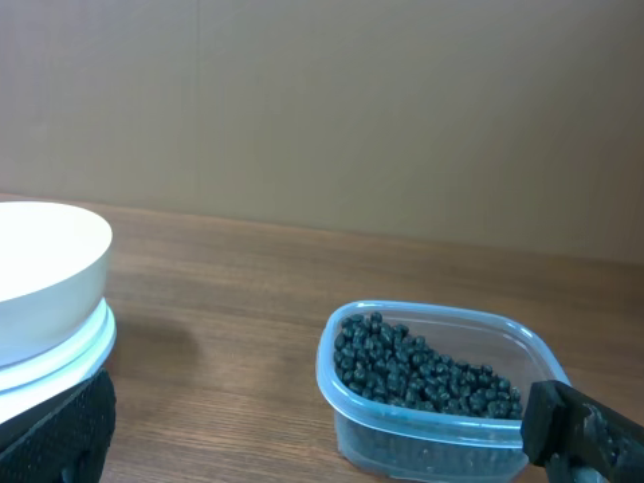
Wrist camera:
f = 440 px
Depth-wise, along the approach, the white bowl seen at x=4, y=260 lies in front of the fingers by 25.6cm.
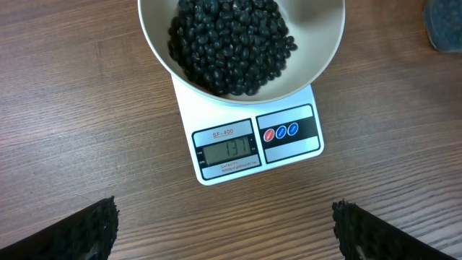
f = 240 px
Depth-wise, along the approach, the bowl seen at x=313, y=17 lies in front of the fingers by 18.2cm.
